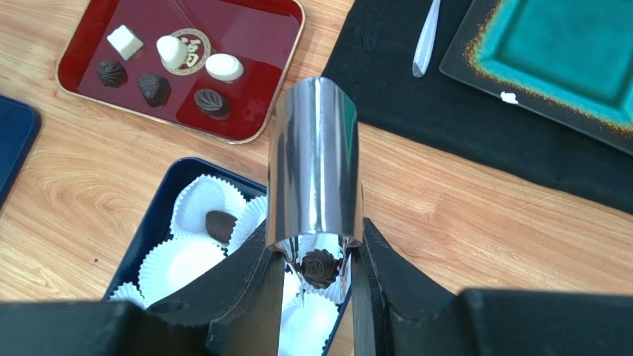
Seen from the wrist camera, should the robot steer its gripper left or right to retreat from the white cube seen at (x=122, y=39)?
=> right
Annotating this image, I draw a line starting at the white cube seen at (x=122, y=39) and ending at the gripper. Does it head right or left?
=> right
